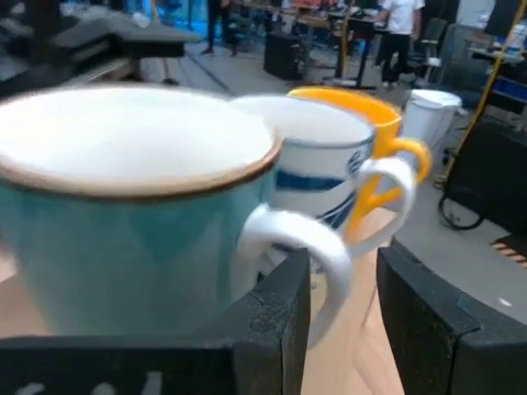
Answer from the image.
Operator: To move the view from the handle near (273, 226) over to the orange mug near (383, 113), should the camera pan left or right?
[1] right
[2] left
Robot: 1
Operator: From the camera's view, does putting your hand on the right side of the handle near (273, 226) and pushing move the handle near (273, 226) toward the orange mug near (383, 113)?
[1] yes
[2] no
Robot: 2
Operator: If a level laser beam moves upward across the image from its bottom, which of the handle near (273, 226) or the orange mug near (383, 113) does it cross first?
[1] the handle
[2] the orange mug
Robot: 1
